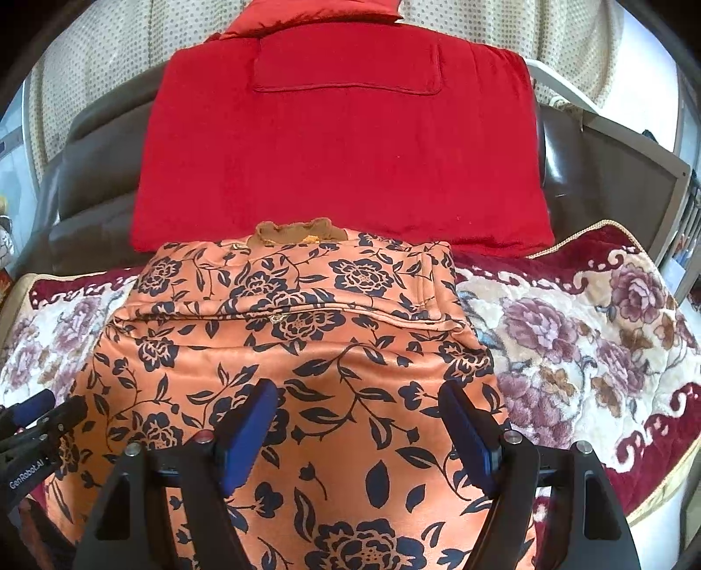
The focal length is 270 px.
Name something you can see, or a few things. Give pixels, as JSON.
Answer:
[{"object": "stitched rectangle", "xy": [348, 62]}]

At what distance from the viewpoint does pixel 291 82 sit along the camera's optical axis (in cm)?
36.1

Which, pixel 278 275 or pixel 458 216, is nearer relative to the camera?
pixel 278 275

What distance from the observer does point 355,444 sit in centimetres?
16.9

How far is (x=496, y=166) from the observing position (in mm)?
413

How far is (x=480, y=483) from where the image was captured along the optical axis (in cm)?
6.4

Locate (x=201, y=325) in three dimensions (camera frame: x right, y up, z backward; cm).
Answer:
(-16.9, -1.8, -26.5)

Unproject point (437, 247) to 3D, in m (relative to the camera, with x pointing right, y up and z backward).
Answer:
(0.118, 0.086, -0.365)

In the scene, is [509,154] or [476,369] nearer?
[476,369]

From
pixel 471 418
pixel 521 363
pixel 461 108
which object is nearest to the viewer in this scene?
pixel 471 418

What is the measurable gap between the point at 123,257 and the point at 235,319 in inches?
14.69

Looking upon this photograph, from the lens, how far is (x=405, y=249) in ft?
1.241

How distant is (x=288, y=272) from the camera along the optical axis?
0.302 metres

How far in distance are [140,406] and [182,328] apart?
10.3 centimetres

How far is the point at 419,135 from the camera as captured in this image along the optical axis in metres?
0.394

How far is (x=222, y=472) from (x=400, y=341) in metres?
0.212

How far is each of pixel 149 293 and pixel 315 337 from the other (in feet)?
0.784

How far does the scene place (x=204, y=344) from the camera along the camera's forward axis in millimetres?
248
